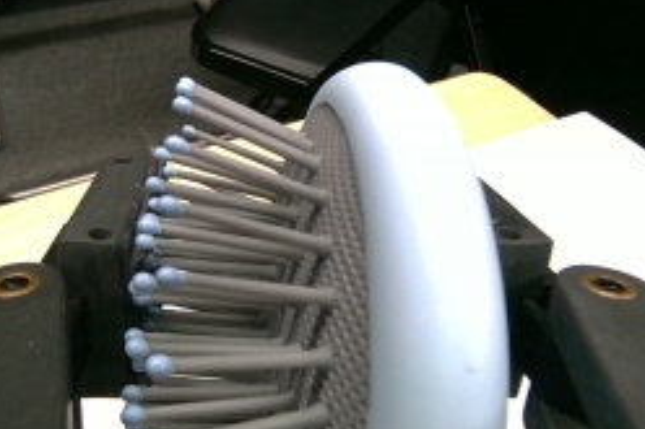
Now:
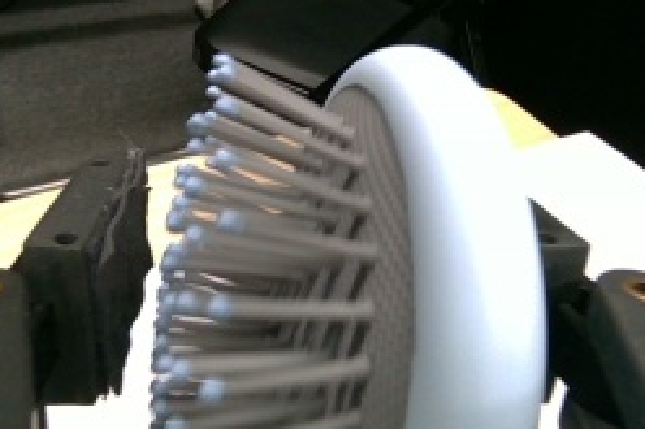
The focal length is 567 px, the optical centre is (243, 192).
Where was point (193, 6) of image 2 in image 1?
[191, 0]
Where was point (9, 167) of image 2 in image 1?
[14, 169]
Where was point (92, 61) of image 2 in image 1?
[92, 59]
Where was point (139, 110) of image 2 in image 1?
[141, 107]
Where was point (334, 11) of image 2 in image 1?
[330, 0]
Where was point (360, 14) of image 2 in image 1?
[357, 1]
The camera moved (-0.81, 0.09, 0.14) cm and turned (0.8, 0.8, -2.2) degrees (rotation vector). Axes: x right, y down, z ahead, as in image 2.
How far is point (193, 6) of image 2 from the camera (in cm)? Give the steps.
Same point in image 1: (191, 0)
Lens distortion: small
Corrected for the turn = (191, 0) rotated by (-0.8, -0.8, 2.2) degrees = (191, 7)
Parallax in x = 191 - 193 = -2 px, too small to triangulate
Depth ≈ 186.3 cm
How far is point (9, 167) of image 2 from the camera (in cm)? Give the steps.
Same point in image 1: (14, 169)
Lens distortion: small
Corrected for the turn = (14, 169) rotated by (-0.8, -0.8, 2.2) degrees = (6, 168)
Parallax in x = 6 - 9 = -3 px, too small to triangulate
Depth ≈ 126.1 cm
